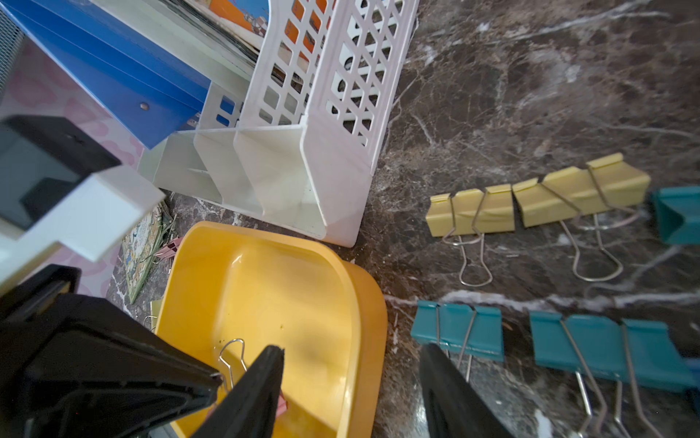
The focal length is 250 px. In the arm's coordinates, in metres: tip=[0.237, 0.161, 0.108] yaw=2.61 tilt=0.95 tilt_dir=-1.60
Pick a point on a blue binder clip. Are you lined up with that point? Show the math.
Blue binder clip: at (630, 353)
Spot straight below the gripper: (417, 340)
Gap right in the picture ≈ 0.096 m
Gap up in the picture ≈ 0.001 m
Picture right, in the arm's axes = (cos(yaw), sin(yaw)) = (cos(2.61), sin(2.61)) = (-0.862, 0.507)
Picture up, in the arm's axes = (-sin(yaw), cos(yaw)) = (-0.507, -0.862)
Move = gap right * picture right + gap up * picture up = 0.096 * (-0.862, 0.507) + 0.001 * (-0.507, -0.862) = (-0.083, 0.048) m
New position = tip + move = (0.237, 0.161) + (-0.083, 0.048) = (0.154, 0.209) m
Length of the move = sqrt((-0.083)^2 + 0.048^2) = 0.096 m
Lined up (within 0.02 m)? 0.096 >= 0.02, so no
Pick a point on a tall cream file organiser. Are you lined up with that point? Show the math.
Tall cream file organiser: at (285, 169)
Spot straight below the gripper: (417, 340)
Gap right in the picture ≈ -0.115 m
Gap up in the picture ≈ 0.140 m
Picture right, in the arm's axes = (cos(yaw), sin(yaw)) = (cos(2.61), sin(2.61)) = (-0.862, 0.507)
Picture up, in the arm's axes = (-sin(yaw), cos(yaw)) = (-0.507, -0.862)
Move = gap right * picture right + gap up * picture up = -0.115 * (-0.862, 0.507) + 0.140 * (-0.507, -0.862) = (0.028, -0.179) m
New position = tip + move = (0.237, 0.161) + (0.028, -0.179) = (0.265, -0.018) m
Length of the move = sqrt(0.028^2 + (-0.179)^2) = 0.181 m
Lined up (within 0.02 m)? 0.181 >= 0.02, so no
